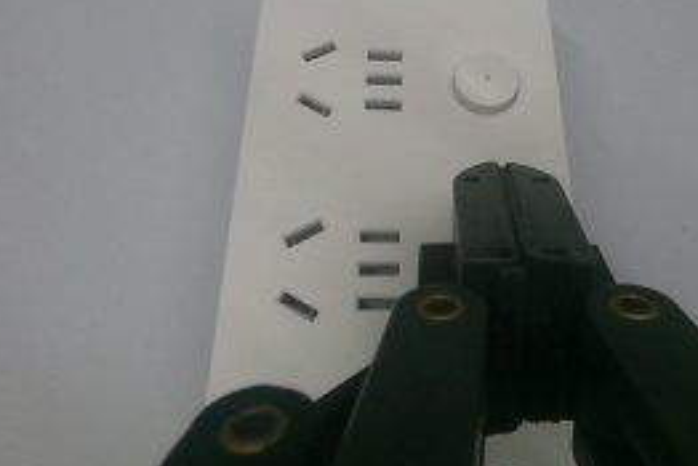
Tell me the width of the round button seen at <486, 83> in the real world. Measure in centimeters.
Approx. 1.4cm.

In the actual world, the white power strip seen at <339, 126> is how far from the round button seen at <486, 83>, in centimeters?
Approx. 3.3cm.

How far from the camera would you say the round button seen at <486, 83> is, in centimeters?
Approx. 12.6cm.

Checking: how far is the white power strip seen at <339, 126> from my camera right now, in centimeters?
Approx. 12.0cm.

